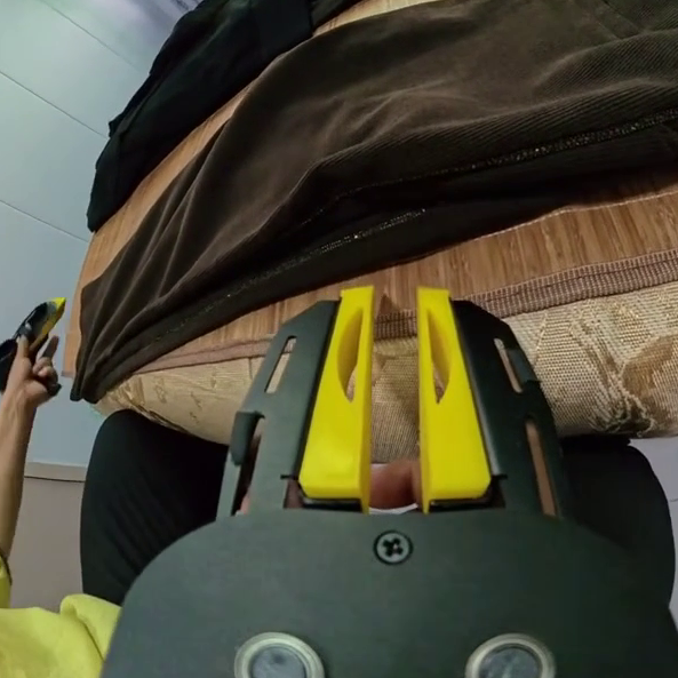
- Tell me whether the spot at pixel 496,205 is closer to the camera than the spot at pixel 411,26.
A: Yes B: No
- A
- Which object lies further away from the lens, the spot at pixel 462,565 or the spot at pixel 460,444?
A: the spot at pixel 460,444 B: the spot at pixel 462,565
- A
- Let me check the distance from the spot at pixel 258,52 to the spot at pixel 411,26.
A: 16 in B: 7 in C: 73 in D: 34 in
- A
- the camera and the spot at pixel 258,52 more than 6.9 in apart?
A: Yes B: No
- A
- distance from camera to the spot at pixel 401,317?
A: 3 in B: 7 in C: 4 in
- B
- What is the depth value of the spot at pixel 263,237?
A: 5 in B: 9 in
- B
- What distance is there between the spot at pixel 462,565 and the spot at pixel 263,237?
A: 6 in B: 3 in C: 4 in D: 9 in
- D
